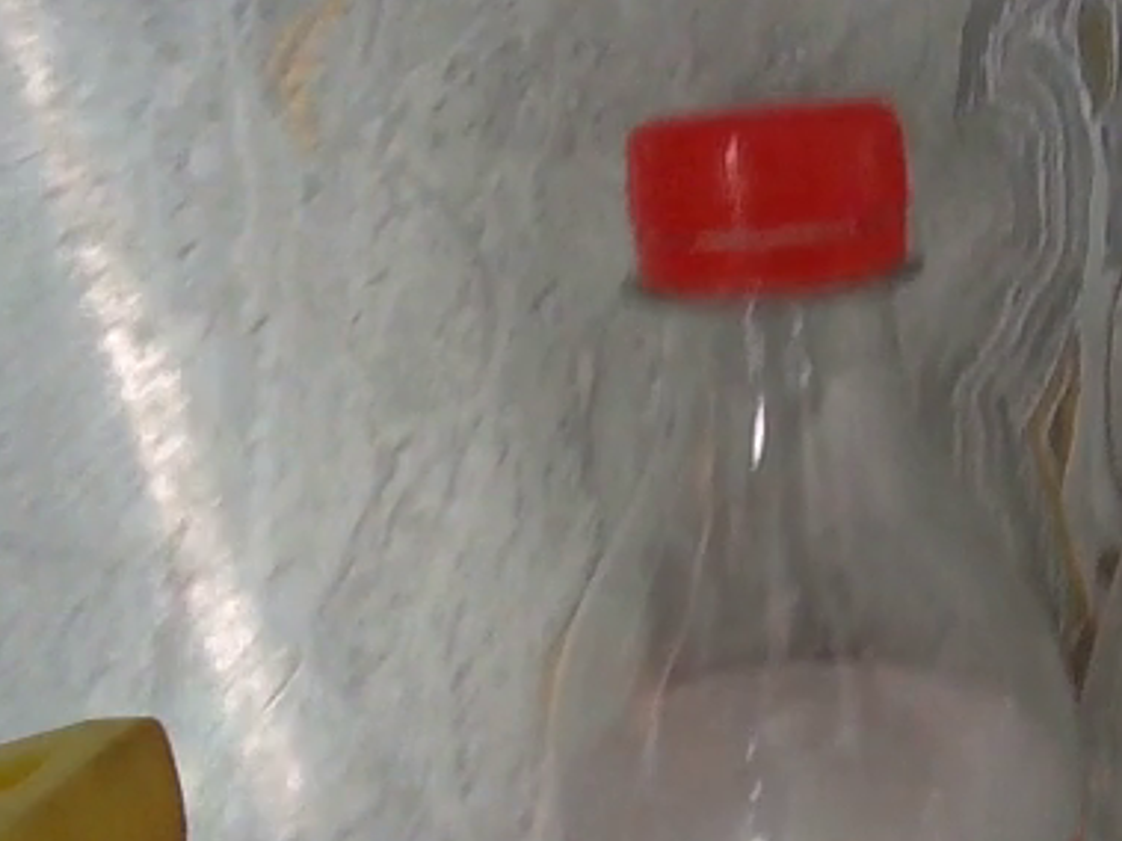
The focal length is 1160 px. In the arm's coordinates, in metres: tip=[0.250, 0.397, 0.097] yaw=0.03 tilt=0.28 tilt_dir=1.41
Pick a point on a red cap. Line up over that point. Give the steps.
Red cap: at (783, 196)
Where the gripper would land: (638, 495)
Error right in the picture ≈ 0.013 m
Error up in the picture ≈ 0.045 m
Picture right, in the arm's axes = (cos(yaw), sin(yaw)) = (cos(0.03), sin(0.03)) = (1.000, 0.030)
Picture up, in the arm's axes = (-sin(yaw), cos(yaw)) = (-0.030, 1.000)
Move = error right * picture right + error up * picture up = 0.013 * (1.000, 0.030) + 0.045 * (-0.030, 1.000) = (0.012, 0.045) m
New position = tip + move = (0.250, 0.397) + (0.012, 0.045) = (0.262, 0.442) m
Length of the move = sqrt(0.012^2 + 0.045^2) = 0.047 m
Lined up before the move (within 0.02 m)? 0.047 >= 0.02, so no
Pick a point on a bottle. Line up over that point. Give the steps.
Bottle: at (815, 715)
Where the gripper would land: (638, 495)
Error right in the picture ≈ 0.015 m
Error up in the picture ≈ -0.005 m
Picture right, in the arm's axes = (cos(yaw), sin(yaw)) = (cos(0.03), sin(0.03)) = (1.000, 0.030)
Picture up, in the arm's axes = (-sin(yaw), cos(yaw)) = (-0.030, 1.000)
Move = error right * picture right + error up * picture up = 0.015 * (1.000, 0.030) + (-0.005) * (-0.030, 1.000) = (0.015, -0.005) m
New position = tip + move = (0.250, 0.397) + (0.015, -0.005) = (0.265, 0.392) m
Length of the move = sqrt(0.015^2 + (-0.005)^2) = 0.016 m
Lined up before the move (within 0.02 m)? 0.016 < 0.02, so yes
